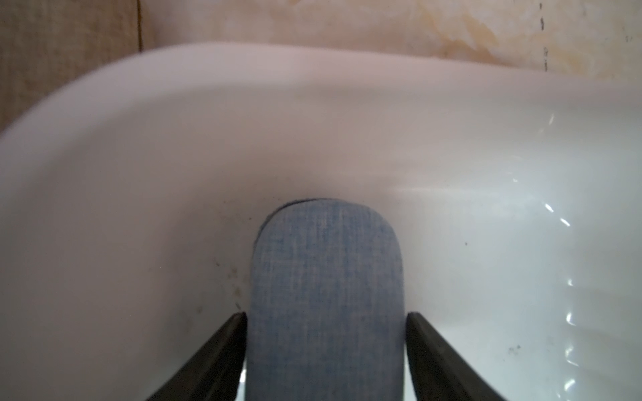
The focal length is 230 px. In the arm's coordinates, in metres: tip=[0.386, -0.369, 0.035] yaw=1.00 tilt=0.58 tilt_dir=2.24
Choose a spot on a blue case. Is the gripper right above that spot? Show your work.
Blue case: at (326, 278)
Going straight down, the gripper lands at: (322, 325)
Offset right in the picture ≈ -0.002 m
Offset up in the picture ≈ 0.021 m
Picture right, in the arm's axes = (cos(yaw), sin(yaw)) = (cos(1.00), sin(1.00)) = (0.540, 0.841)
Picture up, in the arm's axes = (-sin(yaw), cos(yaw)) = (-0.841, 0.540)
Move = offset right × picture right + offset up × picture up = -0.002 × (0.540, 0.841) + 0.021 × (-0.841, 0.540) = (-0.019, 0.010) m
Target = tip + move = (0.386, -0.369) + (-0.019, 0.010) = (0.367, -0.359) m
Length of the move = √((-0.019)² + 0.010²) = 0.021 m
Lined up (within 0.02 m)? 0.021 ≥ 0.02, so no
